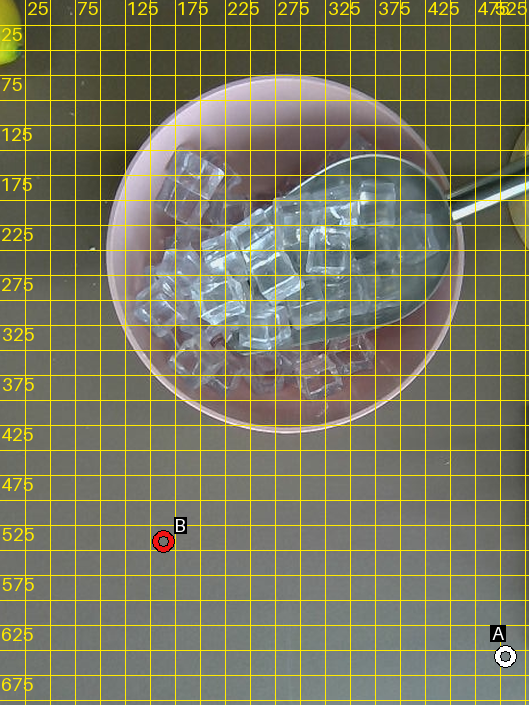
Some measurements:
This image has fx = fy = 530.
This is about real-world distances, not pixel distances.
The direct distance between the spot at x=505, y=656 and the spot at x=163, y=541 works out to 274 mm.
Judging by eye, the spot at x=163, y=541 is 389 mm from the camera.
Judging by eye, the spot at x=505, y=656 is 404 mm from the camera.
